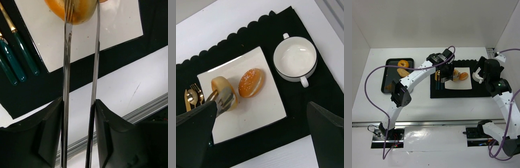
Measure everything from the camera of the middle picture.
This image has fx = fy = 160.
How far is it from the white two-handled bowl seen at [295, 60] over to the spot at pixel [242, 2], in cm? About 28.4 cm.
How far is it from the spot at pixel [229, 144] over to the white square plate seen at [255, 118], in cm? About 10.1 cm.
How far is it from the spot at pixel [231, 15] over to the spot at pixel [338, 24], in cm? About 33.6 cm.
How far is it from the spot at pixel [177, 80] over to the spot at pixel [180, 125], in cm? About 48.6 cm.
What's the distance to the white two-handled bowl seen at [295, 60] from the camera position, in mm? About 418 mm.
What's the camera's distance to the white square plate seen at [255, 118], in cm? About 41.0 cm.
